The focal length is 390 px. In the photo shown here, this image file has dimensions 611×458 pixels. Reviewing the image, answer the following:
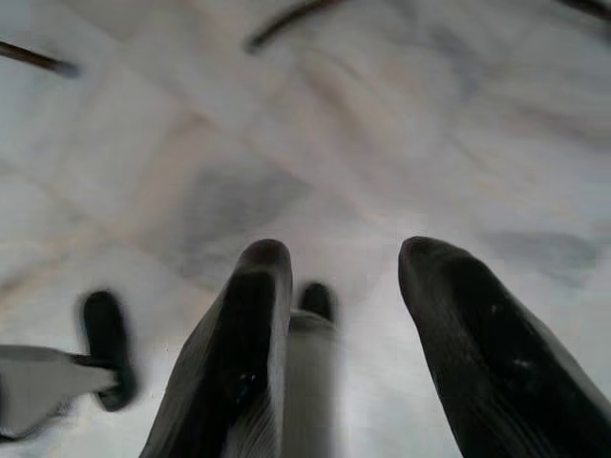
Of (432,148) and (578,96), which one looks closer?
(432,148)

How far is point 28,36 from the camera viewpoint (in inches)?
32.42

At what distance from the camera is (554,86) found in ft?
2.63

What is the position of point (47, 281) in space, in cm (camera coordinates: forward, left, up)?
(64.7, 43.7, -9.1)

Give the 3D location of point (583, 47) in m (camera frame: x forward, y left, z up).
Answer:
(0.821, -0.590, 0.383)

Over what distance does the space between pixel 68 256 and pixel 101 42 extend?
47.5cm

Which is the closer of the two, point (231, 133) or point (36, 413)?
point (36, 413)

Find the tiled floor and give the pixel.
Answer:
[315, 123]

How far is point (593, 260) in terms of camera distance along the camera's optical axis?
0.64m

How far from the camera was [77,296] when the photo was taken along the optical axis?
64.2 centimetres

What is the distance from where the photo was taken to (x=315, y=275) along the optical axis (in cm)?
63.7

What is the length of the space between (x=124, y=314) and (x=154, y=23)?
0.60 meters

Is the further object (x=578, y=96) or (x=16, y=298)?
(x=578, y=96)

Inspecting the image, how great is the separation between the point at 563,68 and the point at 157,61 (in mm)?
853

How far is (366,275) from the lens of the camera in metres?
0.63

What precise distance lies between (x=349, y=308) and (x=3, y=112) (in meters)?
0.80

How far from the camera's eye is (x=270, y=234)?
64.6cm

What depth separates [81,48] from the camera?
818mm
